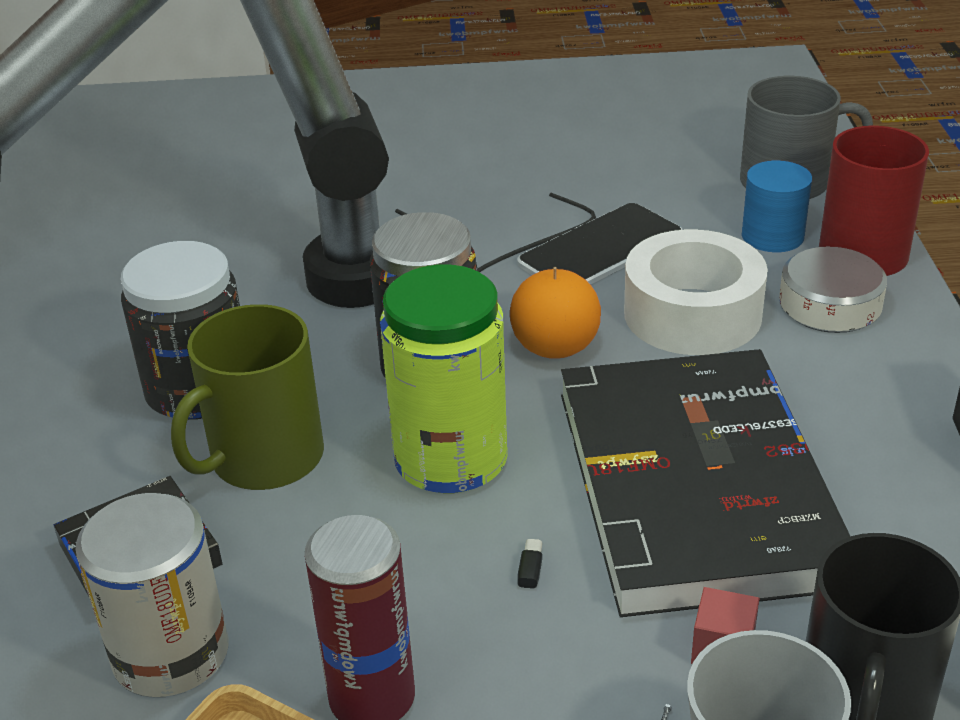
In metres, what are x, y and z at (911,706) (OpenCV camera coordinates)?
(0.243, 0.195, 0.748)

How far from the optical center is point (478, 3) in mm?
4014

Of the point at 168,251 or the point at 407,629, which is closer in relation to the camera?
the point at 407,629

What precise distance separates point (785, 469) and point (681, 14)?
3.181 metres

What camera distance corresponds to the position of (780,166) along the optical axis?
3.919 ft

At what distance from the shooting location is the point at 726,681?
0.738 m

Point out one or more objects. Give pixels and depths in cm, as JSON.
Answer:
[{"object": "plug", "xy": [530, 564], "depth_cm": 88.7}]

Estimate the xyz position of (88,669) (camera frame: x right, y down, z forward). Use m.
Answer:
(-0.248, 0.196, 0.842)

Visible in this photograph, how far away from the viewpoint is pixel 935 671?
29.06 inches

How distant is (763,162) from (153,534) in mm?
675

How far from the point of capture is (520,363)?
1.079 metres

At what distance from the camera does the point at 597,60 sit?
1.530 meters

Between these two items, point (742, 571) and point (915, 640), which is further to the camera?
point (742, 571)

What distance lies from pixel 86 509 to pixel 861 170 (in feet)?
2.203

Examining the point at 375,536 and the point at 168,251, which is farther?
the point at 168,251

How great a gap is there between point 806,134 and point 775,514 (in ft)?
1.523

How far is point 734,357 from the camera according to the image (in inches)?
40.64

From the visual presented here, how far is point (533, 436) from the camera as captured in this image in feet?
3.303
